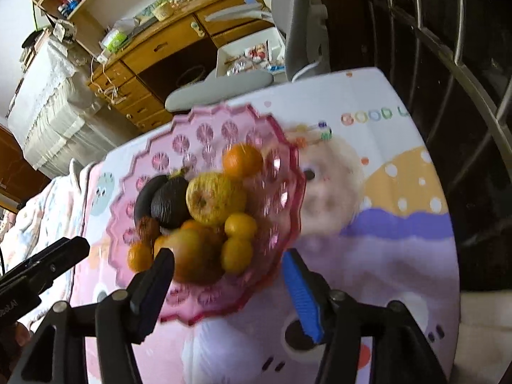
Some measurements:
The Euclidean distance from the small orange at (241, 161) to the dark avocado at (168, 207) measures 4 inches.
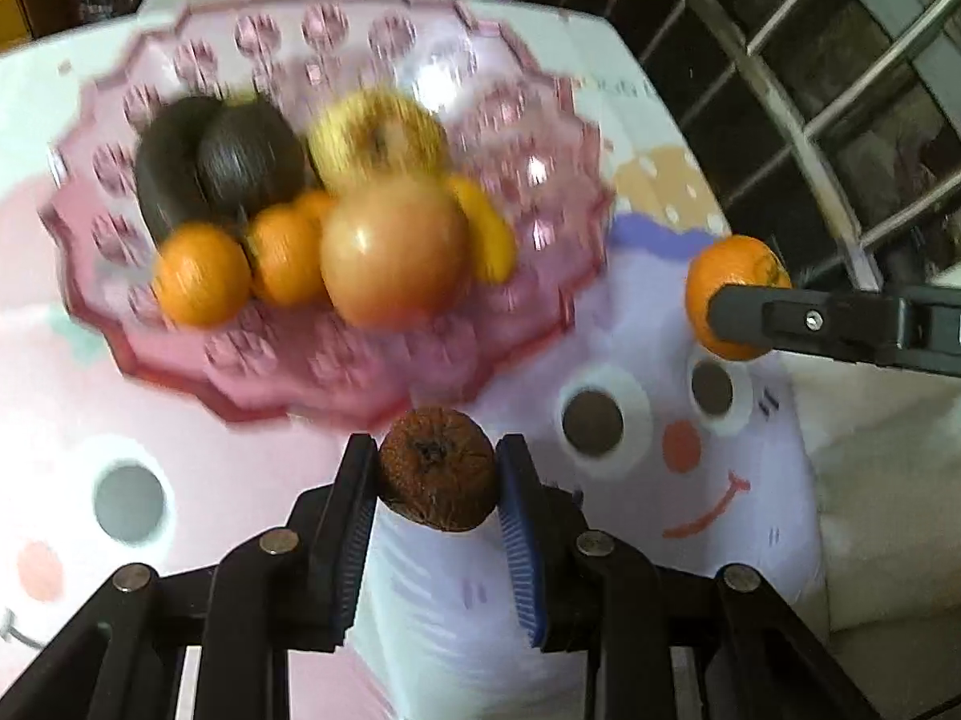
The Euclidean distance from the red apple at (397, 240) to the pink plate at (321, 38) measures 7 inches.
